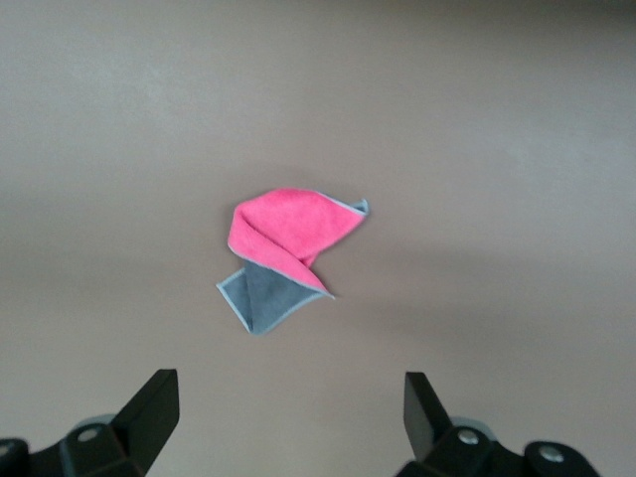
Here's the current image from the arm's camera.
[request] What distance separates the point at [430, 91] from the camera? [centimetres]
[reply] 48.7
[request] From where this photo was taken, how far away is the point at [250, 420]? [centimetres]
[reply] 58.1
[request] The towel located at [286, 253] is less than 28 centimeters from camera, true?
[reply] No
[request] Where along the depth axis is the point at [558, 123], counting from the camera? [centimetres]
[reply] 49.7
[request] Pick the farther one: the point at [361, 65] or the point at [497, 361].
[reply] point at [497, 361]
